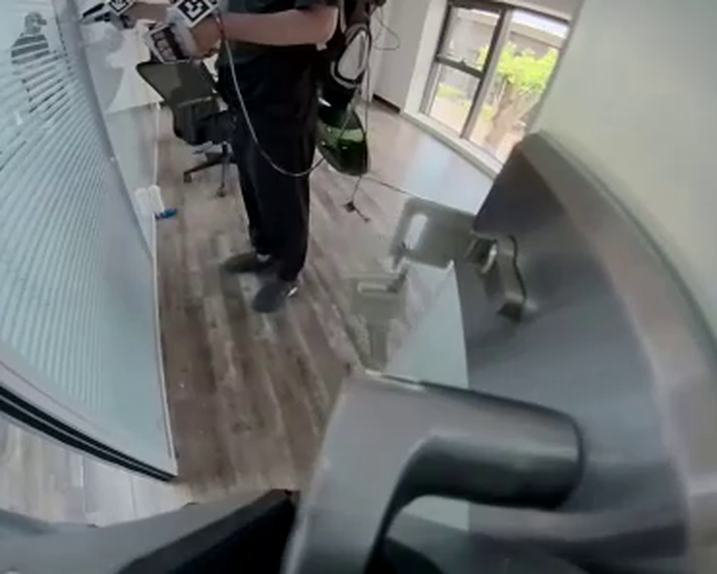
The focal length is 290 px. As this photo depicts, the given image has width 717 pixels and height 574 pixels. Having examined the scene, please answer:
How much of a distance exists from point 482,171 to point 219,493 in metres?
3.408

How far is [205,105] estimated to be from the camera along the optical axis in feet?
4.877

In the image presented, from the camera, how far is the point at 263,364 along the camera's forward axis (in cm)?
103.4

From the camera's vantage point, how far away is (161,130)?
2.309 meters

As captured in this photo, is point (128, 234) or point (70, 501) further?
point (128, 234)

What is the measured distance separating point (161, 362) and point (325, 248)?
99.9 centimetres

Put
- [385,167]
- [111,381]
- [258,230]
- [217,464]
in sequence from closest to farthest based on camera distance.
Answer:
[111,381]
[217,464]
[258,230]
[385,167]

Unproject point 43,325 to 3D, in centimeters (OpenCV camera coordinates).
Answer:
(-48.5, 3.8, 29.4)

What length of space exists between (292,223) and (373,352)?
0.605 meters

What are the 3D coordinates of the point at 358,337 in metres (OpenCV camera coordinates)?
(0.003, 0.212, 1.243)

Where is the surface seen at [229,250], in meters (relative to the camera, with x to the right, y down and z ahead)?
(-0.642, -0.202, 1.393)

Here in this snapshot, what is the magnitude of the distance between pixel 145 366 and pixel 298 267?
68.5 cm

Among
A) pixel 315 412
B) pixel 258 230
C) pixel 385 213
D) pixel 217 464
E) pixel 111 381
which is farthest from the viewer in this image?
pixel 385 213

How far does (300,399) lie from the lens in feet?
3.233

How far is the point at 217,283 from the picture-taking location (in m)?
1.233

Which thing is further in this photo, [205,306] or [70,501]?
[205,306]

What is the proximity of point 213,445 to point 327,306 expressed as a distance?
75.6 centimetres

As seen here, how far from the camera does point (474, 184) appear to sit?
2672 mm

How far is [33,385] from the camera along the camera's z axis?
23.0cm

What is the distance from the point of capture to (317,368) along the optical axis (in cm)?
109.1

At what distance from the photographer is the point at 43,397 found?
0.242 metres

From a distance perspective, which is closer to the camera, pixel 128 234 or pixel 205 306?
pixel 128 234

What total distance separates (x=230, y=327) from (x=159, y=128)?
2.543m
